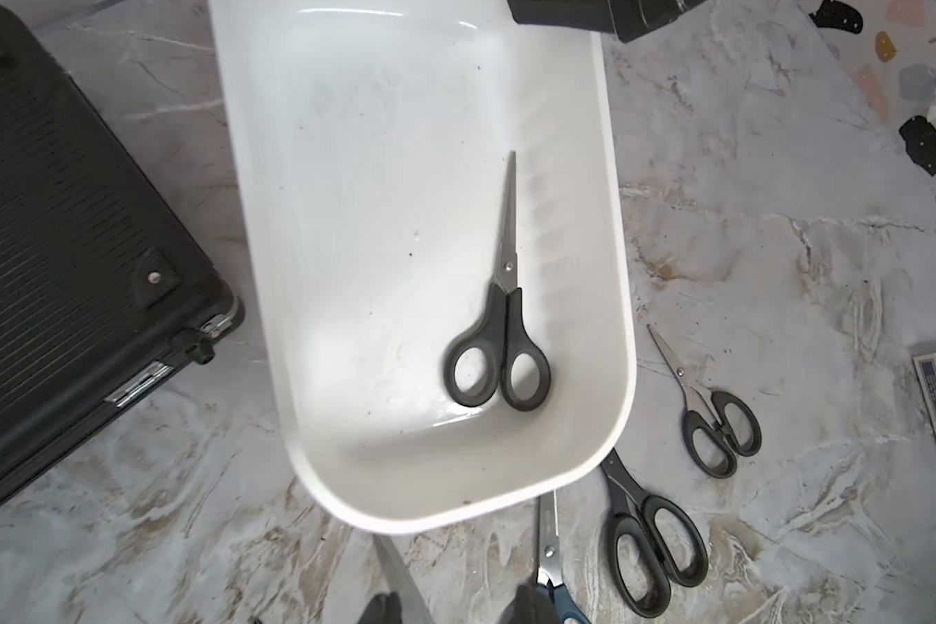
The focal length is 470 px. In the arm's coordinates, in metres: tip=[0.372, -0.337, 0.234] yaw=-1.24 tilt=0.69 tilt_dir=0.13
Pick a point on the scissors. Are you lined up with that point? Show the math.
Scissors: at (499, 339)
Spot straight below the gripper: (423, 530)
Gap right in the picture ~ 0.050 m
Gap up in the picture ~ 0.090 m
Picture right, in the arm's axes = (cos(yaw), sin(yaw)) = (cos(-1.24), sin(-1.24)) = (0.325, -0.946)
Picture up, in the arm's axes = (-sin(yaw), cos(yaw)) = (0.946, 0.325)
Move = gap right * picture right + gap up * picture up = 0.050 * (0.325, -0.946) + 0.090 * (0.946, 0.325) = (0.101, -0.018) m
Goal = tip + move = (0.372, -0.337) + (0.101, -0.018) = (0.473, -0.355) m
Distance to move = sqrt(0.101**2 + (-0.018)**2) = 0.103 m
Lined up (within 0.02 m)? 0.103 >= 0.02, so no
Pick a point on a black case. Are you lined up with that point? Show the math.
Black case: at (14, 290)
Spot straight below the gripper: (423, 530)
Gap right in the picture ~ -0.201 m
Gap up in the picture ~ 0.105 m
Picture right, in the arm's axes = (cos(yaw), sin(yaw)) = (cos(-1.24), sin(-1.24)) = (0.325, -0.946)
Picture up, in the arm's axes = (-sin(yaw), cos(yaw)) = (0.946, 0.325)
Move = gap right * picture right + gap up * picture up = -0.201 * (0.325, -0.946) + 0.105 * (0.946, 0.325) = (0.034, 0.224) m
Goal = tip + move = (0.372, -0.337) + (0.034, 0.224) = (0.406, -0.113) m
Distance to move = sqrt(0.034**2 + 0.224**2) = 0.227 m
Lined up (within 0.02 m)? 0.227 >= 0.02, so no
